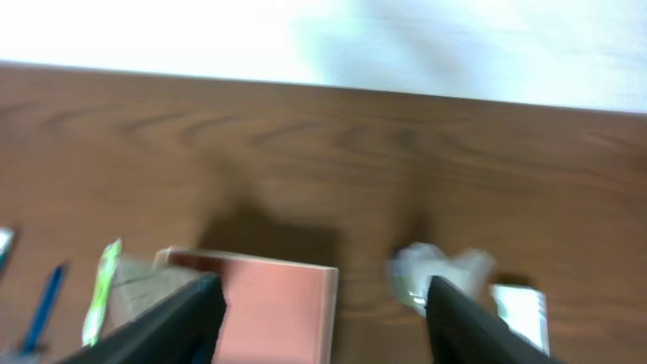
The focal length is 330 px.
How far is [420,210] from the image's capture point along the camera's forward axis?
0.484m

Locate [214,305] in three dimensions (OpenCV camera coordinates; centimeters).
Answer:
(-2.9, 3.4, 8.9)

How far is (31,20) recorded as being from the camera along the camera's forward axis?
16.43 inches

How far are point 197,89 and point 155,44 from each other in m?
0.092

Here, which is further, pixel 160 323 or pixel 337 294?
pixel 337 294

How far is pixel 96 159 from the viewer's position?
1.572 ft

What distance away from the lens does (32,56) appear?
1.637ft

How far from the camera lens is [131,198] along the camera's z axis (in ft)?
1.531

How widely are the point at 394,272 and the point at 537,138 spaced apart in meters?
0.324

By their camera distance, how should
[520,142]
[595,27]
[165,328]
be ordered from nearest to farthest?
[165,328], [595,27], [520,142]

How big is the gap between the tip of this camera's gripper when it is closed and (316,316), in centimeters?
37.1

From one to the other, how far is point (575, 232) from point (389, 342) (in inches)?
12.81

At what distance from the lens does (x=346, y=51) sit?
0.420m

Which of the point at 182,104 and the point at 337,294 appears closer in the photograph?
the point at 337,294

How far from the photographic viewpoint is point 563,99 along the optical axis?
1.684 ft

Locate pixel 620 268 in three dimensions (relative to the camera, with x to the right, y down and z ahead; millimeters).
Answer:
(438, 128, 475)

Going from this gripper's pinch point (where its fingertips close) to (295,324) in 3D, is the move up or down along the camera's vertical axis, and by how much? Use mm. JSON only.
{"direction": "down", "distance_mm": 155}

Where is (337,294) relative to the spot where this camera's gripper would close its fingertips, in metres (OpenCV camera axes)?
(0.023, 0.121, 0.353)

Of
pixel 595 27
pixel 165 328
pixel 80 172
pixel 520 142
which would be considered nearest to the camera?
pixel 165 328

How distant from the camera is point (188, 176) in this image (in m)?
0.479

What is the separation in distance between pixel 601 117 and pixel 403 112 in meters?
0.333

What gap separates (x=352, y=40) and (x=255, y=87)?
0.192 m

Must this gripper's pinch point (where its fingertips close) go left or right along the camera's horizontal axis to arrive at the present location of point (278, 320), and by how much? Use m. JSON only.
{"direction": "left", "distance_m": 0.055}

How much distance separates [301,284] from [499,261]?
286mm

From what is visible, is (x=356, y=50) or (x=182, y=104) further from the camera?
(x=182, y=104)

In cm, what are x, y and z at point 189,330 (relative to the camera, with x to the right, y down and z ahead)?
(-2.9, 3.3, 7.3)

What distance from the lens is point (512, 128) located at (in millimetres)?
526
